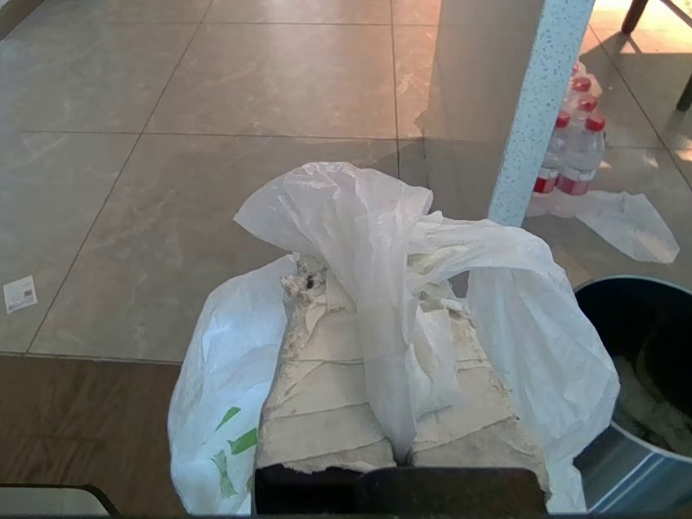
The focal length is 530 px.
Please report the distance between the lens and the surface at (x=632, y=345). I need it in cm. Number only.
63.4
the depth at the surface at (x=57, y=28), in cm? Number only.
166.8
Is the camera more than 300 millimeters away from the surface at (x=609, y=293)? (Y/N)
Y
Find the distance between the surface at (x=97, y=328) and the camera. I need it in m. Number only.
0.891
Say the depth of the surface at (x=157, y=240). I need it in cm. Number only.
103.1
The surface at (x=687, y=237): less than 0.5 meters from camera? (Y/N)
N
